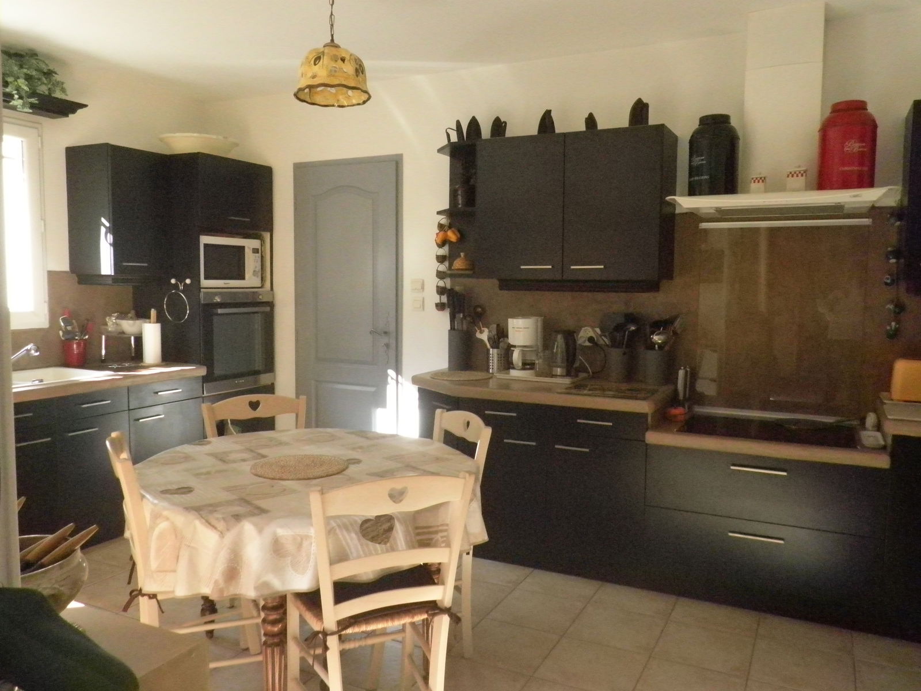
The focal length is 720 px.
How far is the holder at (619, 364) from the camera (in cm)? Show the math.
Endpoints: (617, 348), (617, 382)
True size ≈ 17.6 cm
Apparent size = 382 - 348 = 34 px
Depth = focal length × true size / apparent size = 720 × 17.6 / 34 = 372.7 cm
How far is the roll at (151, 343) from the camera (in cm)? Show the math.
Endpoints: (151, 322), (152, 364)
True size ≈ 25.3 cm
Apparent size = √((152 - 151)² + (364 - 322)²) = 42 px
Depth = focal length × true size / apparent size = 720 × 25.3 / 42 = 433.7 cm
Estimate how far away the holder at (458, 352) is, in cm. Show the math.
Endpoints: (459, 329), (459, 371)
True size ≈ 23.0 cm
Apparent size = 371 - 329 = 42 px
Depth = focal length × true size / apparent size = 720 × 23.0 / 42 = 394.3 cm
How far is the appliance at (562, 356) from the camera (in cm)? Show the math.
Endpoints: (564, 330), (563, 377)
True size ≈ 24.0 cm
Apparent size = √((564 - 563)² + (377 - 330)²) = 47 px
Depth = focal length × true size / apparent size = 720 × 24.0 / 47 = 367.7 cm
